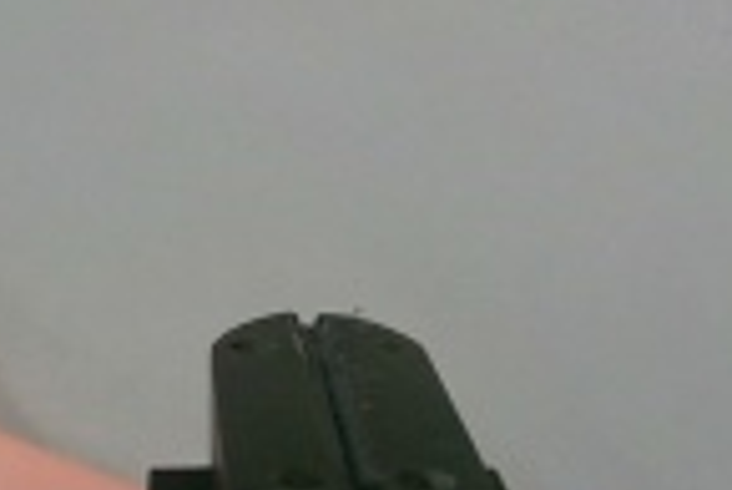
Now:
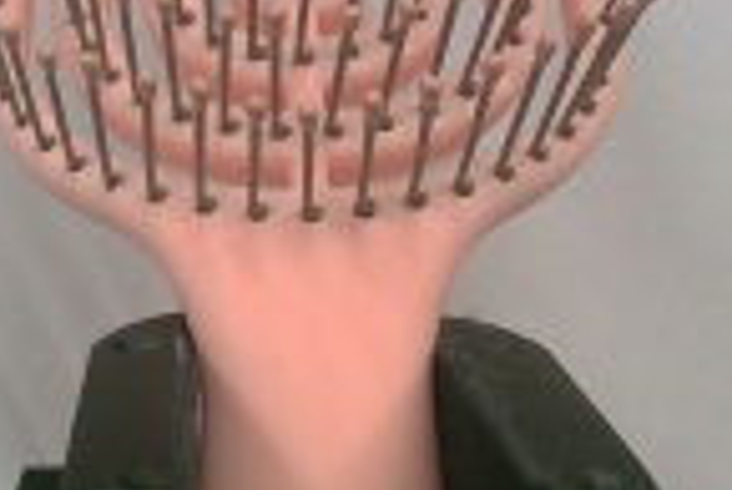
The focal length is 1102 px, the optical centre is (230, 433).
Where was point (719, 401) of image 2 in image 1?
[156, 342]
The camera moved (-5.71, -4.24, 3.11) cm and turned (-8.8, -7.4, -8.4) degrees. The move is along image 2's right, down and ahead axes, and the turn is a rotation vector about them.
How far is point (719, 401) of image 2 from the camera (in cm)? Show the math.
Match in image 1: (156, 342)
Lens distortion: small
Without the rotation = (156, 342) rotated by (8.8, 7.4, 8.4) degrees = (325, 169)
Parallax in x = 325 - 719 = -394 px
Pixels from centre = 325 - 230 = 95 px
Depth = (focal length * move right - pixels from centre * move ahead) / parallax = (1102 * (-5.71) - 95 * 3.11) / (-394) = (-6292.42 - 295.45) / (-394) = -6587.87 / (-394) = 16.7 cm
